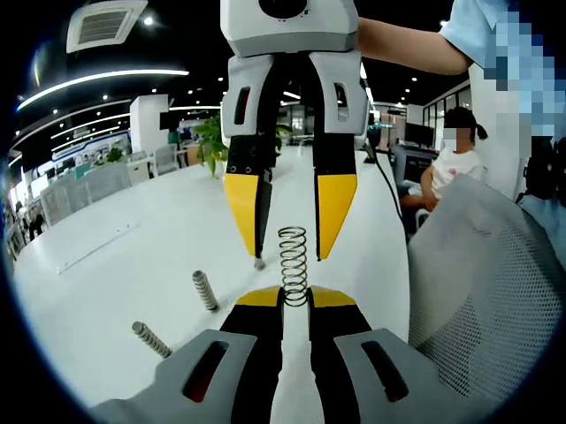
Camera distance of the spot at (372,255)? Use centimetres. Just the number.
26.9
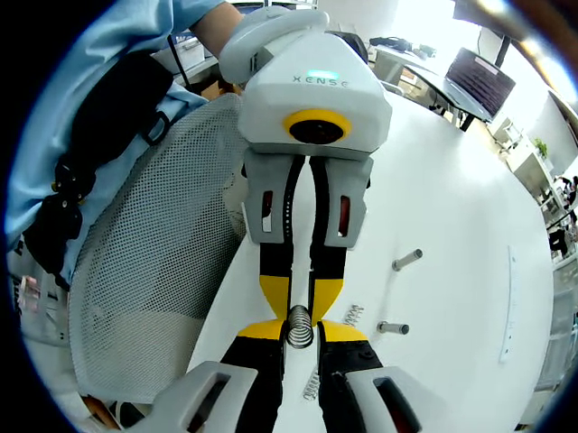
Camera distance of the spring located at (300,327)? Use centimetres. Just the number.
10.0
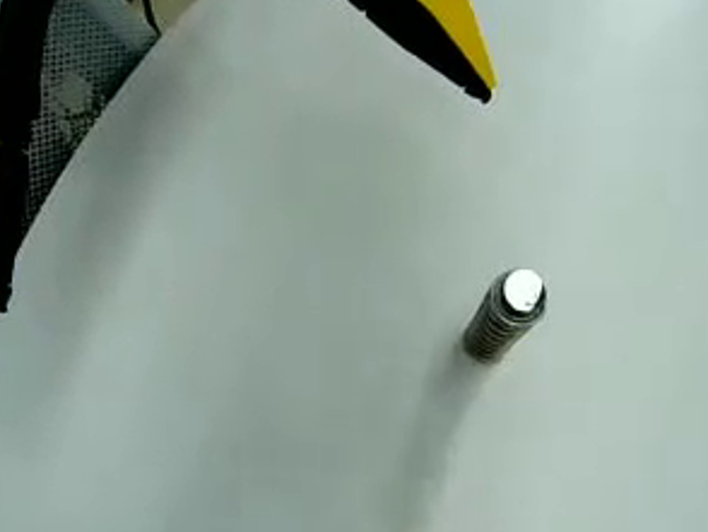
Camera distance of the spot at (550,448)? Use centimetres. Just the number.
16.1
